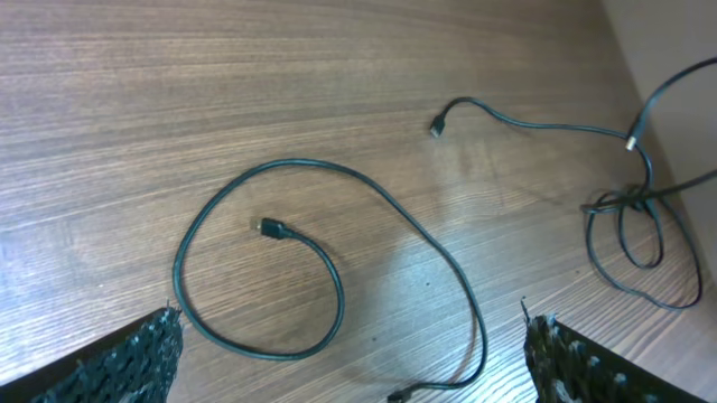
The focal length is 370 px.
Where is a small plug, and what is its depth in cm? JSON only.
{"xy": [272, 228], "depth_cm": 31.6}
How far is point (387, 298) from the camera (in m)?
0.360
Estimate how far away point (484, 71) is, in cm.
50.6
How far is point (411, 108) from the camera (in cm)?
43.0
